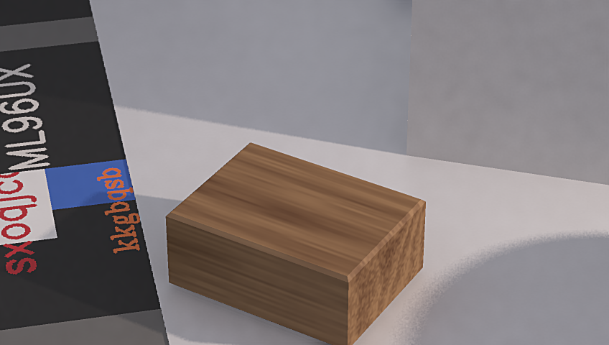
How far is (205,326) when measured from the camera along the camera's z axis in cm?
51.8

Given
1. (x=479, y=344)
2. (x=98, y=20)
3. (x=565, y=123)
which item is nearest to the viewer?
(x=479, y=344)

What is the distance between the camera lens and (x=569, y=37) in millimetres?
552

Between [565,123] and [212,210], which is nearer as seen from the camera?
[212,210]

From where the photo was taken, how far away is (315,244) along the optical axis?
19.98 inches

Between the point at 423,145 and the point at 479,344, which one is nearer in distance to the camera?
the point at 479,344

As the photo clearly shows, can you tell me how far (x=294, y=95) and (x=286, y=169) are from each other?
0.087 meters

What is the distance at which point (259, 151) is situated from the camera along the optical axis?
54.6 centimetres

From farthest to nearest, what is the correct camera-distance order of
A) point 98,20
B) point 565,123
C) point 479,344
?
point 98,20 > point 565,123 > point 479,344

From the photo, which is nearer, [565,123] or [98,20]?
[565,123]

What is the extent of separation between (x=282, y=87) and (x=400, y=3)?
0.072 meters

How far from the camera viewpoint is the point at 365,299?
50.9 centimetres

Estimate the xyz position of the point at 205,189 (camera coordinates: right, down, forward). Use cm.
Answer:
(-2.8, 0.5, 52.9)

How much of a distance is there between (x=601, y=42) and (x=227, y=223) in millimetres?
127

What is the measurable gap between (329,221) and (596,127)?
10.0cm

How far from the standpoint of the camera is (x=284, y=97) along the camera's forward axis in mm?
619

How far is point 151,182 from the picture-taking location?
57.8cm

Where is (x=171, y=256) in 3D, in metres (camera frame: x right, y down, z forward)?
(-0.038, 0.024, 0.527)

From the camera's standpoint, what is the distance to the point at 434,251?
1.796 feet

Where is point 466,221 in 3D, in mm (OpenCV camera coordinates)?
(49, 15, 560)

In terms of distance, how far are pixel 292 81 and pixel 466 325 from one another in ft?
0.462

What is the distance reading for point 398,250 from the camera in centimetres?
51.9

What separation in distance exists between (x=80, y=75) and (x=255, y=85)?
60 millimetres
